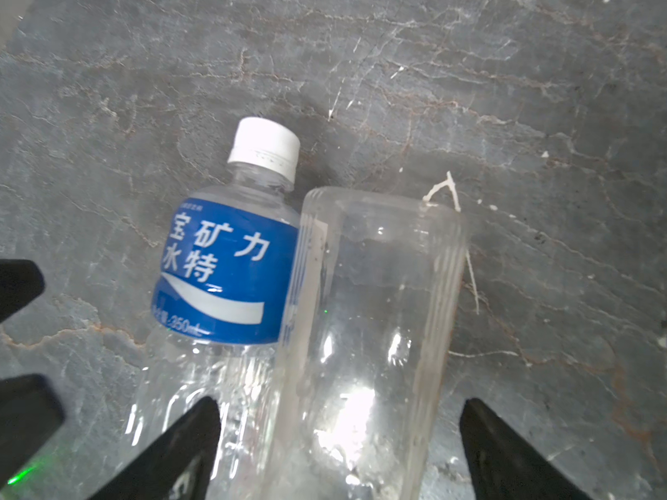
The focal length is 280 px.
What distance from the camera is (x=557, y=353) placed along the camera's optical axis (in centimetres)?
12.9

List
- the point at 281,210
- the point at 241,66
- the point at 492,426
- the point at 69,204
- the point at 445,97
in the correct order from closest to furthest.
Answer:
1. the point at 492,426
2. the point at 281,210
3. the point at 445,97
4. the point at 241,66
5. the point at 69,204

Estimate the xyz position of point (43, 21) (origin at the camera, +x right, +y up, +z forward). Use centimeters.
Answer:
(-23.2, 17.3, 23.2)

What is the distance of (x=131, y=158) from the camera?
0.652 ft

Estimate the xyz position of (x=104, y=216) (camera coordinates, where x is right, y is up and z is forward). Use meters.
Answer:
(-0.159, 0.022, 0.200)

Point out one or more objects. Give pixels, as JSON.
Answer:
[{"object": "clear bottle", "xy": [374, 303]}]

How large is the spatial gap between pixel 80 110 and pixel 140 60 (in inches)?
2.33

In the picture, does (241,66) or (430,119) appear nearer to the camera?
(430,119)

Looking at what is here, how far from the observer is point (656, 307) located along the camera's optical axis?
0.397 ft

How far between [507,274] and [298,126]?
0.457ft

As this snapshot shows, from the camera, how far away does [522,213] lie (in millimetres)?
137

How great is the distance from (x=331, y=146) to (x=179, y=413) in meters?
0.177

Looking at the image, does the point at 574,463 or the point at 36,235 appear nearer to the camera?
the point at 574,463

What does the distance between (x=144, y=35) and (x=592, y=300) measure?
0.316 metres

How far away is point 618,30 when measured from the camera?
0.437 feet

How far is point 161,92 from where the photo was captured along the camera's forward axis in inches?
7.78

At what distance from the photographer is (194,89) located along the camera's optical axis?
0.191 m

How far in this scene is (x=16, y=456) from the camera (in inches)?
2.54
